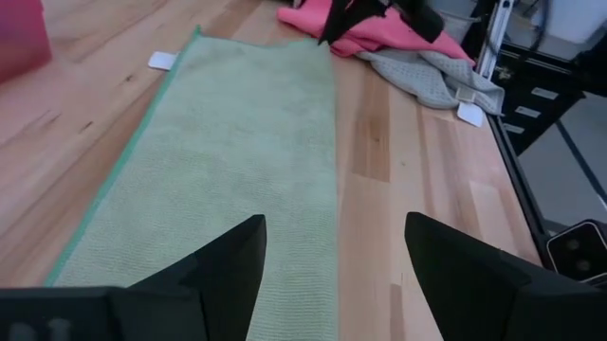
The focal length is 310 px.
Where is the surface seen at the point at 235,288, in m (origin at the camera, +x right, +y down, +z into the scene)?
(-0.017, 0.028, 0.074)

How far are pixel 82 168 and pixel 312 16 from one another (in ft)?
1.235

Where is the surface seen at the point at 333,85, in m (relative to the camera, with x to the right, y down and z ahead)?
(0.034, -0.111, 0.388)

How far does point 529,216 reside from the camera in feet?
1.004

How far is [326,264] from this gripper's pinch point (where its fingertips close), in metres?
0.126

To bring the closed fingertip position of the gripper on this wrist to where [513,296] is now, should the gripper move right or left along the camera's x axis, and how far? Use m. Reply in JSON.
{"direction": "right", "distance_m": 0.029}

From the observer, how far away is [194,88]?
32.6 centimetres

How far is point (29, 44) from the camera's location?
0.928ft

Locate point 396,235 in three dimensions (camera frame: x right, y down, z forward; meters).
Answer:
(0.076, 0.052, 0.257)

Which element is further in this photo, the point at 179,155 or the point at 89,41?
the point at 89,41

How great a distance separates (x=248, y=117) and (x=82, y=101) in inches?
5.94

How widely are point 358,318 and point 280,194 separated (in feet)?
0.366

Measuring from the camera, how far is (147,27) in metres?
0.384

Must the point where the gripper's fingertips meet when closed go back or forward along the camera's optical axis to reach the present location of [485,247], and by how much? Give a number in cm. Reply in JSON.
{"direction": "back", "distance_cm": 3.3}

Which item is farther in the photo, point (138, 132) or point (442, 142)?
point (442, 142)

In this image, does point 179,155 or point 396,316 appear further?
point 179,155

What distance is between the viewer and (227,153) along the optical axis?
275 mm

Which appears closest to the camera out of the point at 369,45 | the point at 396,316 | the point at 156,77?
the point at 396,316

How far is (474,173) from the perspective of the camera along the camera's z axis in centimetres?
33.4

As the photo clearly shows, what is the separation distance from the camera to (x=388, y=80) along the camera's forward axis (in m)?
0.423

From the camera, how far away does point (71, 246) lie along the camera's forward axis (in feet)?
0.640

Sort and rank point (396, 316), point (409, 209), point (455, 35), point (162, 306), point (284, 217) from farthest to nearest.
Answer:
point (455, 35)
point (409, 209)
point (284, 217)
point (396, 316)
point (162, 306)

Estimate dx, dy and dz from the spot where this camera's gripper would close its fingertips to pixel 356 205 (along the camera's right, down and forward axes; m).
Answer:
(0.034, 0.009, 0.160)

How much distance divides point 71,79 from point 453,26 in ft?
1.739

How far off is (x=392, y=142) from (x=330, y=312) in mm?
201

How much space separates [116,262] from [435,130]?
0.350m

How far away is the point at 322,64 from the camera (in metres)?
0.417
